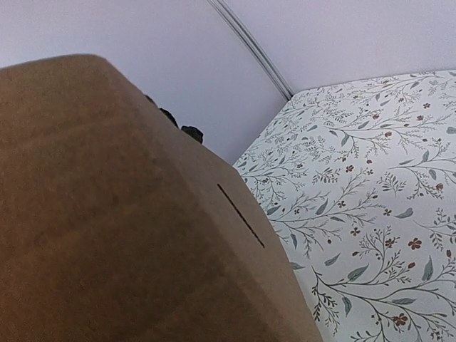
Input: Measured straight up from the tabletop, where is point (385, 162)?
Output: It's 0 mm up.
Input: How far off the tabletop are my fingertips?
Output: The drop is 224 mm.
